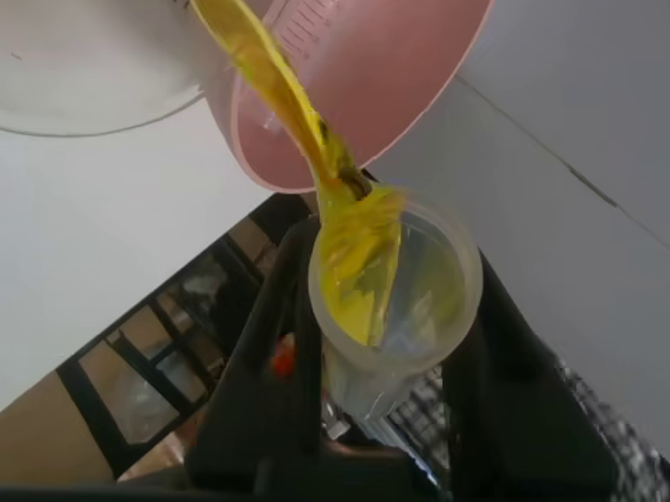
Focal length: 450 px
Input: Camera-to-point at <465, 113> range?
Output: 42.2 cm
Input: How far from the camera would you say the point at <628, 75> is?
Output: 26.4 cm
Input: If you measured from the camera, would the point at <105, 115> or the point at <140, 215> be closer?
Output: the point at <105, 115>
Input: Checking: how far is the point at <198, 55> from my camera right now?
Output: 22.0 cm
